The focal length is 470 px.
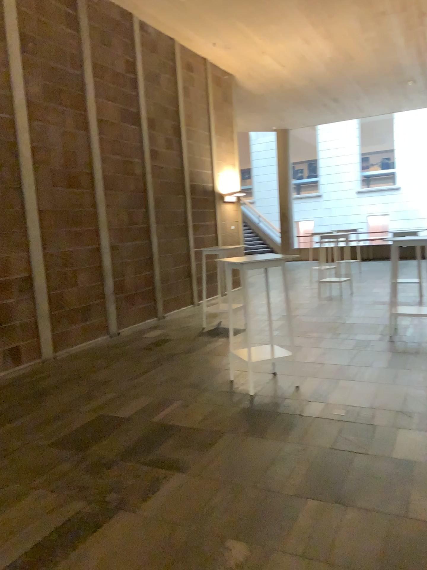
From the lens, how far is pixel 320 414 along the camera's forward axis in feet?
11.8

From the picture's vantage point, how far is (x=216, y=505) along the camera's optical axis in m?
2.51

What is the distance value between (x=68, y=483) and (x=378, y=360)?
10.2 feet

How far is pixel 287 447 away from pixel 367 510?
30.5 inches

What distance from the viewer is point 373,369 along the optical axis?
4.44 m

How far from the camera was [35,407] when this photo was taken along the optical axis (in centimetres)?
409

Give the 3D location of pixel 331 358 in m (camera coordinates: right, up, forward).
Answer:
(1.19, -0.76, 4.79)

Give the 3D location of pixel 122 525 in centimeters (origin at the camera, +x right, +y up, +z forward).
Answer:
(-47, -123, 241)

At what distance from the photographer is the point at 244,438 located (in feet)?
10.7

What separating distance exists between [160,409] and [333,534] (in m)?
1.96

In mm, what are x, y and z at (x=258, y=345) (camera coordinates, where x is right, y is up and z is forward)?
(426, -604, 4621)

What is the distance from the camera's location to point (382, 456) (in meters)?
2.91

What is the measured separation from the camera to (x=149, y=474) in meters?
2.88

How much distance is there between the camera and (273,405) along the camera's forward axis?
12.5ft

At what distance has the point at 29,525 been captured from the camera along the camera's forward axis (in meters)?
2.44

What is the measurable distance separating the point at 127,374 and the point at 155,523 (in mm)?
2583
